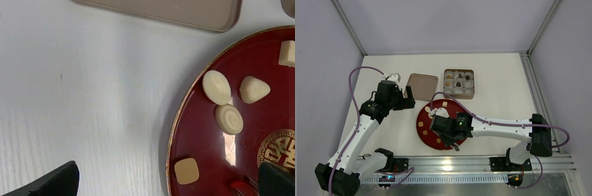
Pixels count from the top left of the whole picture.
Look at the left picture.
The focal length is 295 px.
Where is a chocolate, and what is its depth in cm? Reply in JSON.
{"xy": [217, 87], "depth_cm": 31.0}
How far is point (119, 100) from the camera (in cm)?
30.6
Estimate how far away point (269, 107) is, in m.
0.345
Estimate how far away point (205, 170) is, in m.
0.334
